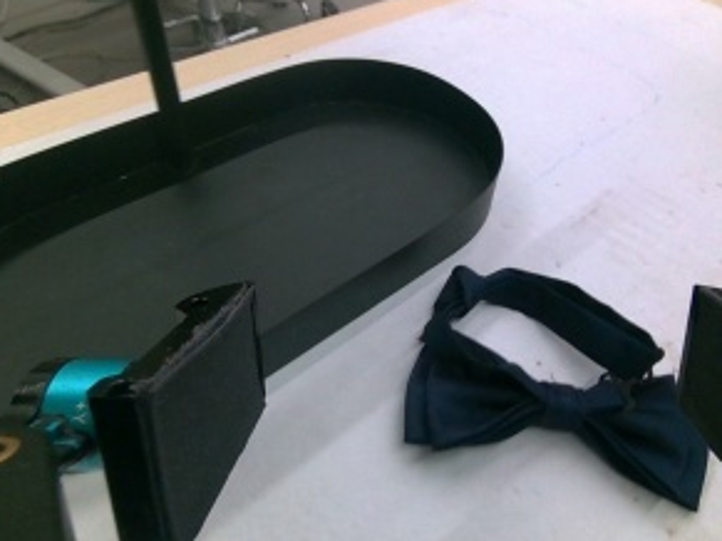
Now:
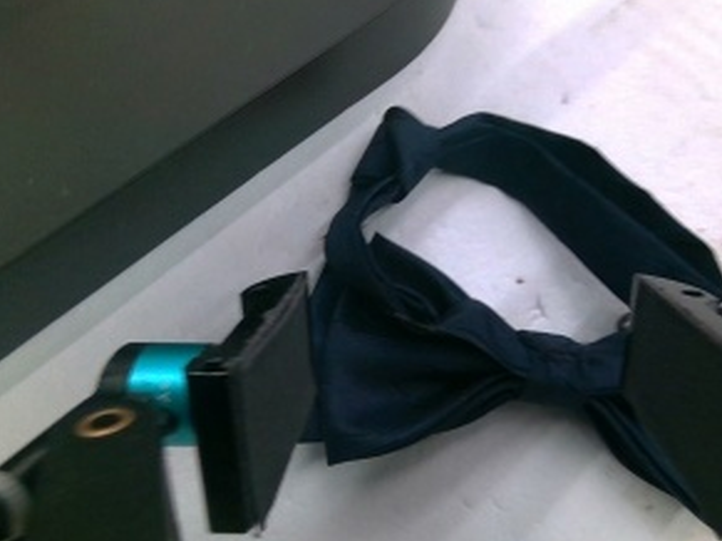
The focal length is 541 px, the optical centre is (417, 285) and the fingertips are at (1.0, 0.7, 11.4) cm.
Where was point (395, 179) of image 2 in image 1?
[461, 302]
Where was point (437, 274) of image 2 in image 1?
[490, 349]
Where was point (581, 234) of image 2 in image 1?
[576, 333]
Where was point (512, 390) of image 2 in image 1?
[537, 412]
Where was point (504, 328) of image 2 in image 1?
[531, 379]
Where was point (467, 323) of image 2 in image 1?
[510, 369]
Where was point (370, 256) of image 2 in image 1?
[452, 338]
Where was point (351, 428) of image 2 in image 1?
[440, 426]
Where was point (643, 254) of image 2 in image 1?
[612, 342]
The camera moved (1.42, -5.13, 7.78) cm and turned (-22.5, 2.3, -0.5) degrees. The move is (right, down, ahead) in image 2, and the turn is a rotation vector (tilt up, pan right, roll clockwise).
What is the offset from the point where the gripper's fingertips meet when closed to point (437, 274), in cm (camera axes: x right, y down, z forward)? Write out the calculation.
Same point in image 1: (490, 349)
Lens distortion: small
Corrected for the turn = (490, 349) rotated by (22.5, -2.3, 0.5) degrees = (470, 133)
Disparity in y = 133 - 274 = -141 px
Pixels from centre = 133 - 285 = -152 px
Depth = (focal length * move down - pixels from centre * move ahead) / disparity = (541 * (-5.13) - (-152) * 7.78) / (-141) = (-2775.33 - (-1182.56)) / (-141) = -1592.77 / (-141) = 11.3 cm
Right of the camera = (x - centre x) * depth / focal length = (437 - 417) * 11.3 / 541 = 0.4 cm
Down from the camera = (y - centre y) * depth / focal length = (274 - 285) * 11.3 / 541 = -0.2 cm
Offset = (right, down, depth) - fingertips = (0.4, -0.2, 11.3) - (1.0, 0.7, 11.4) = (-0.6, -0.9, -0.1) cm
Would closing now pinch that exact spot? yes
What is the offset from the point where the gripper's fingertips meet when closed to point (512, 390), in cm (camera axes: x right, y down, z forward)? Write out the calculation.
Same point in image 1: (537, 412)
Lens distortion: small
Corrected for the turn = (537, 412) rotated by (22.5, -2.3, 0.5) degrees = (512, 197)
Disparity in y = 197 - 390 = -193 px
Pixels from centre = 197 - 285 = -88 px
Depth = (focal length * move down - pixels from centre * move ahead) / disparity = (541 * (-5.13) - (-88) * 7.78) / (-193) = (-2775.33 - (-684.64)) / (-193) = -2090.69 / (-193) = 10.8 cm
Right of the camera = (x - centre x) * depth / focal length = (512 - 417) * 10.8 / 541 = 1.9 cm
Down from the camera = (y - centre y) * depth / focal length = (390 - 285) * 10.8 / 541 = 2.1 cm
Offset = (right, down, depth) - fingertips = (1.9, 2.1, 10.8) - (1.0, 0.7, 11.4) = (0.9, 1.4, -0.6) cm
Would closing now pinch that exact spot? maybe
